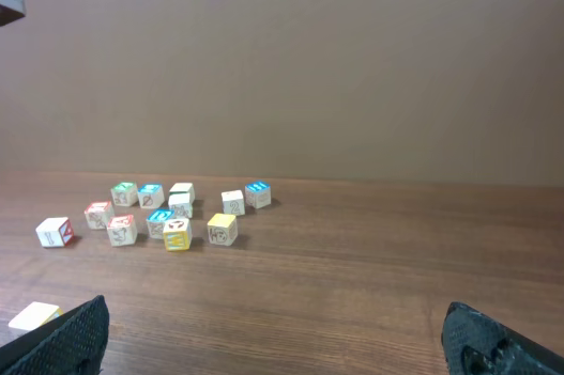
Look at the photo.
<question>If a tape measure were stretched from the white wooden cube @ <121, 224> to the blue-edged cube @ <259, 198>, which way would it unroll in the image, left or right?</question>
<answer>right</answer>
<question>Swinging the camera to the left, is the white wooden cube @ <121, 224> lost from view later or earlier than the middle of the current shot?</question>
<answer>later</answer>
